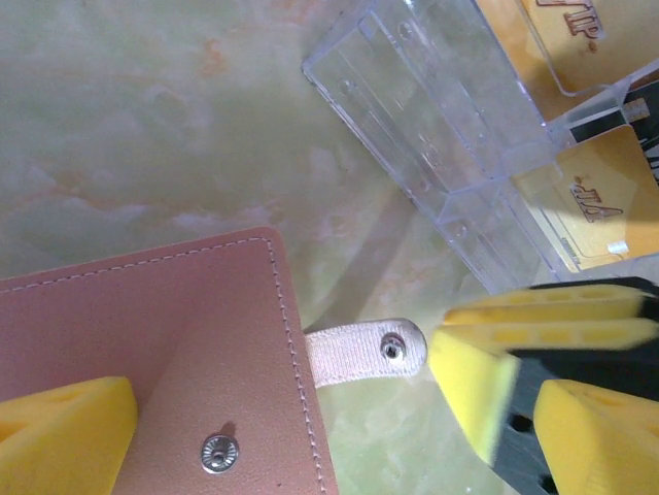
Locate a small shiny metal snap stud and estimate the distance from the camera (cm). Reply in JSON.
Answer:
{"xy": [214, 452], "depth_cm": 9.9}

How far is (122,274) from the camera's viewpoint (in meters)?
0.102

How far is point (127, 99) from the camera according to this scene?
125 millimetres

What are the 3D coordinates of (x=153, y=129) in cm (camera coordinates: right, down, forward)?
(-5.7, -3.8, 12.9)

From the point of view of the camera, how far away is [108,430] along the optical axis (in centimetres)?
8.3

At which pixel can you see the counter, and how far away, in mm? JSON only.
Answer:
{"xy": [134, 134], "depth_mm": 126}

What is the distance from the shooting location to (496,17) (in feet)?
0.527

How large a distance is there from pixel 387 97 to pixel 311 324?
0.368ft

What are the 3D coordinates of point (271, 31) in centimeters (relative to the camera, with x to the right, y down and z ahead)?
(-2.3, -8.4, 15.7)

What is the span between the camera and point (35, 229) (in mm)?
110

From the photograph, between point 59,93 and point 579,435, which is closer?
point 579,435

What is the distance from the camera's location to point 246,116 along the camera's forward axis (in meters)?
0.149

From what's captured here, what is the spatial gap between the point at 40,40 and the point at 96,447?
109 mm

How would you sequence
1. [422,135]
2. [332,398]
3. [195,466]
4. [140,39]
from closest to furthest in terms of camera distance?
[195,466]
[140,39]
[332,398]
[422,135]

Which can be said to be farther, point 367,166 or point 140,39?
point 367,166

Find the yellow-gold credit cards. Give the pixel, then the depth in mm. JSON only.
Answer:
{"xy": [592, 201], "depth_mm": 205}

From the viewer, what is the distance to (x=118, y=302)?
0.100 meters

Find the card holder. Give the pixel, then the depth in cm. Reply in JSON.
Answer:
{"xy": [154, 340], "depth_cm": 9.9}

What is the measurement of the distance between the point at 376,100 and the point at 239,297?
0.404 feet

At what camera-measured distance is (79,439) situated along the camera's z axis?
74 mm
